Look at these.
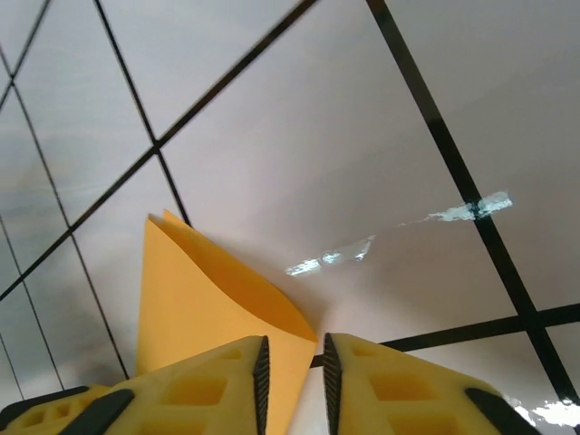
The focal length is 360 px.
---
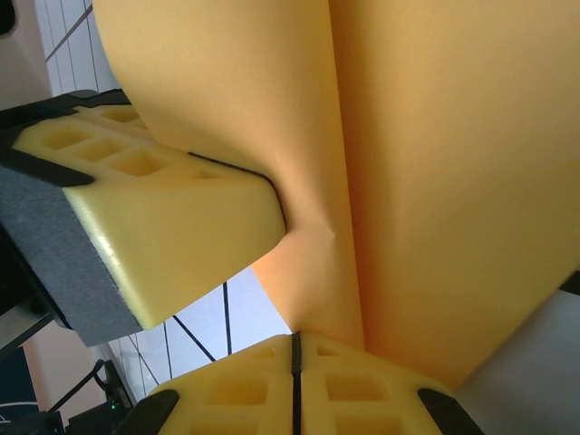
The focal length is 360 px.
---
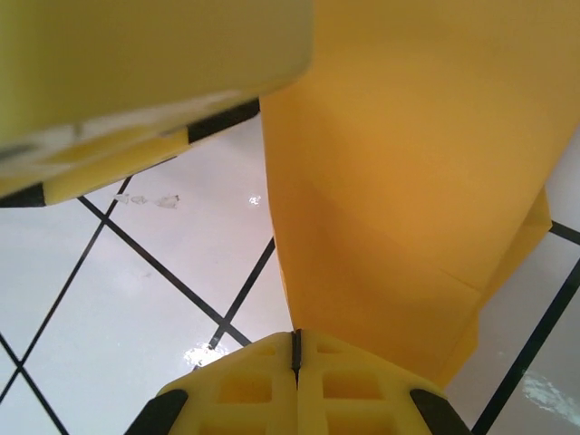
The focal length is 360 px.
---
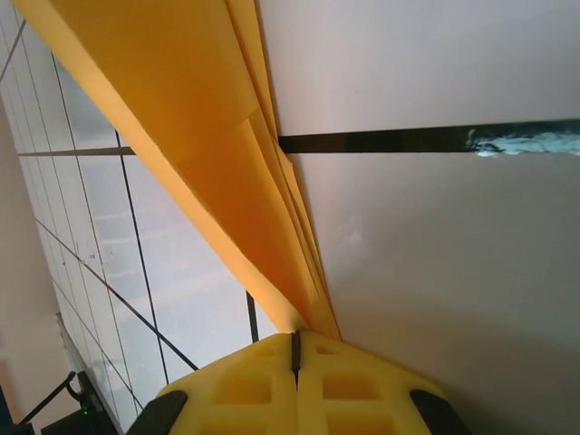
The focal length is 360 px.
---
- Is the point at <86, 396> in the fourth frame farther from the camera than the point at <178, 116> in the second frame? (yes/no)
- Yes.
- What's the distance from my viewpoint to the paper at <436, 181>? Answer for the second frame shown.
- Around 2.7 inches.
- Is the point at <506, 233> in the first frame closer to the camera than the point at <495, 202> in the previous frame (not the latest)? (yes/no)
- Yes.
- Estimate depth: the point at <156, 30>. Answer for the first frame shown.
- Around 5.4 inches.
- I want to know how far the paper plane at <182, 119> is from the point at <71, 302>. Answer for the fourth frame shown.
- Around 19.5 inches.
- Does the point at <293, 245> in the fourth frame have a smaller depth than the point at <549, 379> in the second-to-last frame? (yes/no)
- Yes.
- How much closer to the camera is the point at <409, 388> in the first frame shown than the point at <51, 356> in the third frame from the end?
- 24.5 inches.
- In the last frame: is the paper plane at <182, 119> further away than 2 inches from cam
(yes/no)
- Yes.
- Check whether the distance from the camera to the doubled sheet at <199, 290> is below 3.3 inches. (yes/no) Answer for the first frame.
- No.
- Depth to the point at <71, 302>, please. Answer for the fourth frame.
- Around 18.5 inches.
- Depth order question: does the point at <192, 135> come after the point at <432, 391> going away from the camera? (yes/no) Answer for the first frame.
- Yes.
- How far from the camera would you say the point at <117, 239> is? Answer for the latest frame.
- Around 8.6 inches.
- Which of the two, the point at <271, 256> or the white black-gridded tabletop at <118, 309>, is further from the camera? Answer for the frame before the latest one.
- The white black-gridded tabletop at <118, 309>.
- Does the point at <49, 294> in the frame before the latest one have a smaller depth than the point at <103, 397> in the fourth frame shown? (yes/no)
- Yes.
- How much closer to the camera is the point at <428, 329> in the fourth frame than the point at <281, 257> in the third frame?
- 3.4 inches.
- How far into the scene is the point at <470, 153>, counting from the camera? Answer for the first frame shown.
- Around 3.3 inches.
